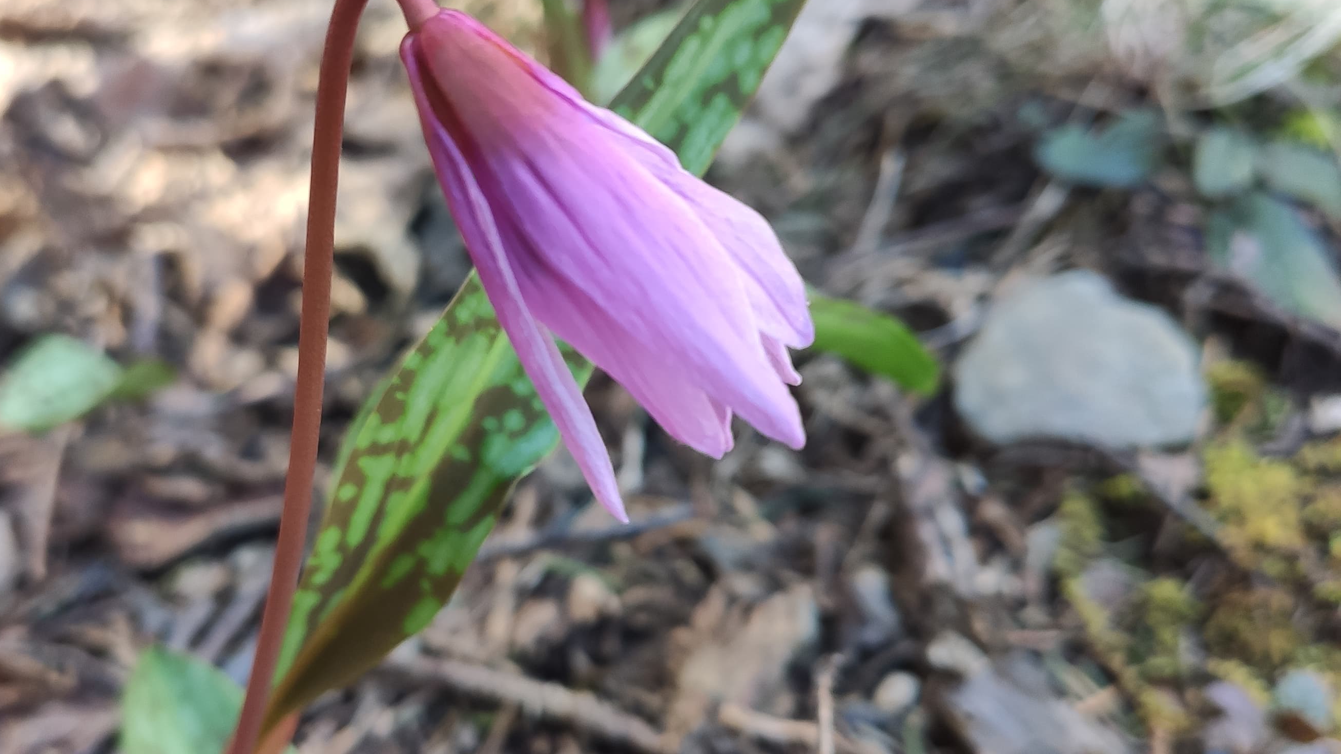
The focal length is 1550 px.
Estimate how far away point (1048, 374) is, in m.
0.17
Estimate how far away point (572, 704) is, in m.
0.15
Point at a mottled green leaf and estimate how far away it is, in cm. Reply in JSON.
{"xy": [477, 374], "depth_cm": 11.4}
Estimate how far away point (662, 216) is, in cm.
9.0
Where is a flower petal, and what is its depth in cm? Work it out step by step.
Location: (516, 311)
Endpoints: (405, 44), (622, 520)
Span in pixels = √((622 − 405)² + (520 − 44)²) = 523 px
True span ≈ 3.1 cm
Distance = focal length × true span ÷ span in pixels = 1550 × 3.1 ÷ 523 = 9.2 cm
